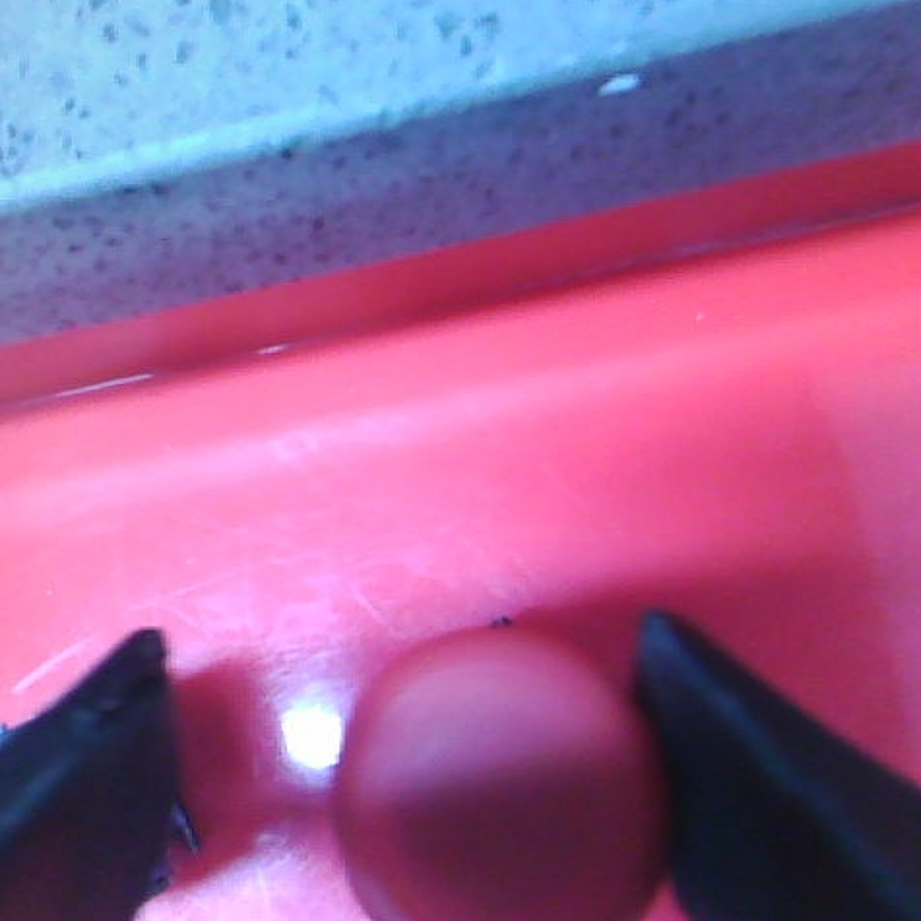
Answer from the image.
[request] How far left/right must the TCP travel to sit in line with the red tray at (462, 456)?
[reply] right: 0.011 m
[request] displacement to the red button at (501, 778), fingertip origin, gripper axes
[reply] right: 0.009 m; down: 0.000 m; back: 0.015 m
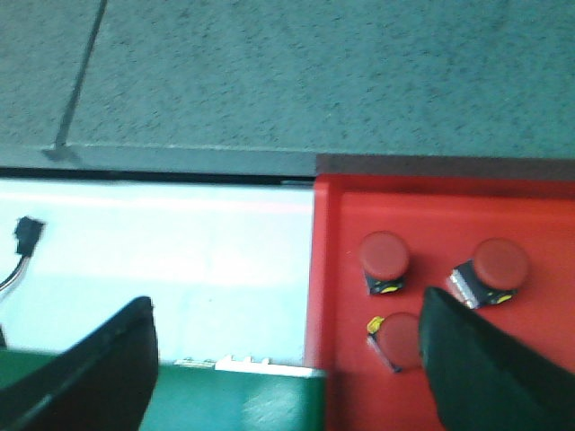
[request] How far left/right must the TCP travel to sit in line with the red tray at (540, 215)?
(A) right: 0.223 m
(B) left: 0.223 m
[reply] A
